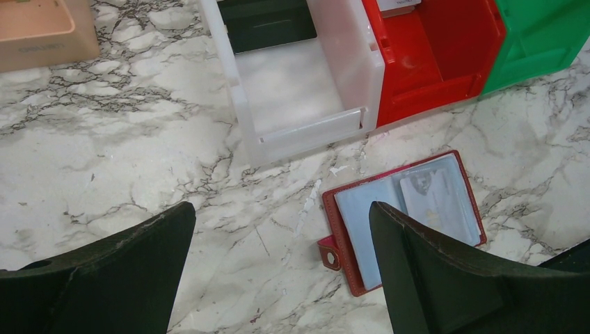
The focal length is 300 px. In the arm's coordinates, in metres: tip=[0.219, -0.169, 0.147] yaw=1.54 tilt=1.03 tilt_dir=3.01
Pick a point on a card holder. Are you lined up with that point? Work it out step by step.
Card holder: pixel (402, 187)
Going straight down, the gripper lands at: (264, 213)
Offset right in the picture: about 0.136 m
Offset up in the picture: about 0.025 m
Picture right, in the arm's axes = (cos(yaw), sin(yaw)) = (cos(1.54), sin(1.54)) = (0.031, 1.000)
Picture up, in the arm's axes = (-sin(yaw), cos(yaw)) = (-1.000, 0.031)
Move = offset right * picture right + offset up * picture up = 0.136 * (0.031, 1.000) + 0.025 * (-1.000, 0.031) = (-0.021, 0.137) m
Goal = tip + move = (0.219, -0.169) + (-0.021, 0.137) = (0.198, -0.032) m
Distance to move = sqrt((-0.021)^2 + 0.137^2) = 0.139 m
Lined up (within 0.02 m)? 0.139 >= 0.02, so no
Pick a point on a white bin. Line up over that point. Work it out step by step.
White bin: pixel (304, 85)
Going straight down, the gripper lands at: (264, 213)
Offset right in the picture: about 0.037 m
Offset up in the picture: about 0.126 m
Picture right, in the arm's axes = (cos(yaw), sin(yaw)) = (cos(1.54), sin(1.54)) = (0.031, 1.000)
Picture up, in the arm's axes = (-sin(yaw), cos(yaw)) = (-1.000, 0.031)
Move = offset right * picture right + offset up * picture up = 0.037 * (0.031, 1.000) + 0.126 * (-1.000, 0.031) = (-0.125, 0.041) m
Goal = tip + move = (0.219, -0.169) + (-0.125, 0.041) = (0.094, -0.128) m
Distance to move = sqrt((-0.125)^2 + 0.041^2) = 0.132 m
Already lined up (within 0.02 m)? 0.132 >= 0.02, so no
